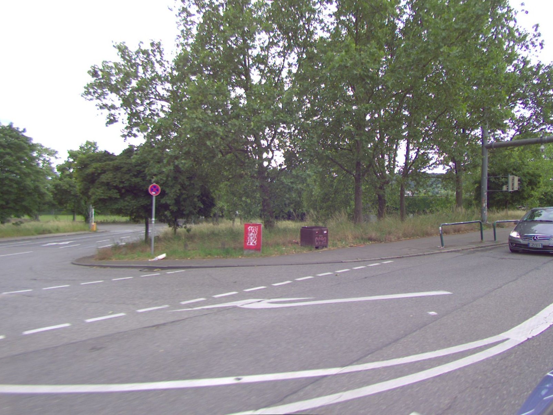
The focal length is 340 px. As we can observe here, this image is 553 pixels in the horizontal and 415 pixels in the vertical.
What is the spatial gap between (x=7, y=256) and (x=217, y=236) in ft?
38.4

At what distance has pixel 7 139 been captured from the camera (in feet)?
113

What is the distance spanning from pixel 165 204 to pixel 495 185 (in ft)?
83.8

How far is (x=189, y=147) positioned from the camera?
13.2m

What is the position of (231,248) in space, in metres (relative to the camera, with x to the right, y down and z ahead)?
(-1.58, 1.38, 12.09)

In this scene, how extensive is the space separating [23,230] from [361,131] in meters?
36.3

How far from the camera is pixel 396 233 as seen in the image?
1489 centimetres

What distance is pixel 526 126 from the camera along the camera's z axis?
24.9 meters

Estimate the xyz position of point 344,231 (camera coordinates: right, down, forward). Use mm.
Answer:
(2912, 996, 14672)

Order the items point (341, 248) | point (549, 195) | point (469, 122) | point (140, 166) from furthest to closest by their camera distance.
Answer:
point (549, 195), point (469, 122), point (140, 166), point (341, 248)

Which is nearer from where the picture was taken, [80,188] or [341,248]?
[341,248]

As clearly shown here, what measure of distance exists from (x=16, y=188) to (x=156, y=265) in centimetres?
3392

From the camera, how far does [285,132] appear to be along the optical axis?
14.0 meters

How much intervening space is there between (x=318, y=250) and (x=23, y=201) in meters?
36.0

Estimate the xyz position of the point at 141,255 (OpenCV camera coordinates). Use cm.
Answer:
(-508, 172, 1301)

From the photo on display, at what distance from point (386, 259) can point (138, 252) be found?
8964mm

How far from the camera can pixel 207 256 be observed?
11657mm

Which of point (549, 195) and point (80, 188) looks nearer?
point (80, 188)

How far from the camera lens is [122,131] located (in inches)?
641

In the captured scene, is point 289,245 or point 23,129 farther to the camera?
point 23,129

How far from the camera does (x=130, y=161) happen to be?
16004 mm

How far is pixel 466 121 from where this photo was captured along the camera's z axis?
20036 millimetres

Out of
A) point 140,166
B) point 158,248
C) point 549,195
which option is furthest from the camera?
point 549,195
